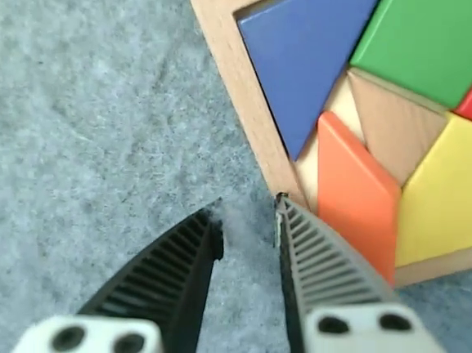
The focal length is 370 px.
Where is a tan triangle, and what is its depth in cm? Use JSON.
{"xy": [396, 124], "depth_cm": 11.6}
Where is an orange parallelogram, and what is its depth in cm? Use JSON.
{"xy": [355, 194], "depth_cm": 12.1}
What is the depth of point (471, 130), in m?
0.113
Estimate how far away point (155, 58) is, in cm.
12.2
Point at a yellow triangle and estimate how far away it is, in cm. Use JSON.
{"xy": [449, 198], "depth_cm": 12.2}
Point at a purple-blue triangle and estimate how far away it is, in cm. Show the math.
Location: (310, 34)
Opposite edges: (250, 12), (347, 61)
Span in the image = √((347 - 250)² + (61 - 12)²) = 109 px
Actual span ≈ 3.2 cm
Distance from the camera = focal length · actual span / span in the image = 370 · 3.2 / 109 = 10.9 cm
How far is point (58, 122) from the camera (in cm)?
13.3
